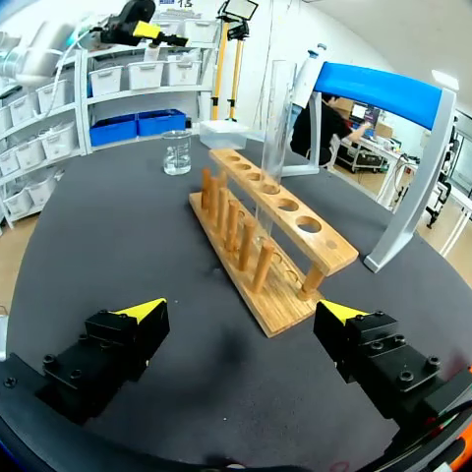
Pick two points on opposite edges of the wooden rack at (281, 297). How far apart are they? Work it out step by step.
True size ≈ 10.2 cm
Edges: (228, 272), (293, 195)
Size in pixels = sqrt((293 - 228)^2 + (272 - 195)^2) = 101 px
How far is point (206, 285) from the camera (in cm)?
20.8
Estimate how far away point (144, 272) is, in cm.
20.9
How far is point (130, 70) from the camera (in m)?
1.047
